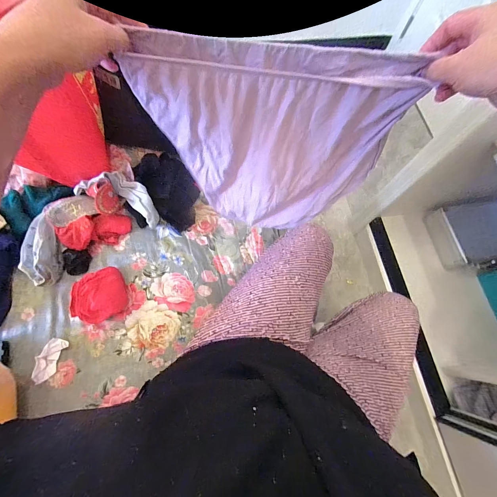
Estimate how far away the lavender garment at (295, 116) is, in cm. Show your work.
Edge pixels: (114, 55), (434, 86)
Real size ≈ 48.4 cm
Size in the image = √((434 − 114)² + (86 − 55)²) = 321 px
Focal length ≈ 240 px
Distance = focal length × real size / size in the image = 240 × 48.4 / 321 = 36.2 cm
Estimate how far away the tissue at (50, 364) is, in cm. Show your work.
Edge pixels: (59, 338), (35, 384)
Real size ≈ 9.7 cm
Size in the image = √((59 − 35)² + (384 − 338)²) = 52 px
Distance = focal length × real size / size in the image = 240 × 9.7 / 52 = 44.8 cm
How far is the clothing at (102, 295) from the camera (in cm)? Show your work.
Edge pixels: (70, 296), (128, 296)
Real size ≈ 11.6 cm
Size in the image = 128 − 70 = 58 px
Distance = focal length × real size / size in the image = 240 × 11.6 / 58 = 48.0 cm
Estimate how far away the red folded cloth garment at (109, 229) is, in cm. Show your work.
Edge pixels: (93, 229), (132, 229)
Real size ≈ 8.4 cm
Size in the image = 132 − 93 = 39 px
Distance = focal length × real size / size in the image = 240 × 8.4 / 39 = 51.7 cm
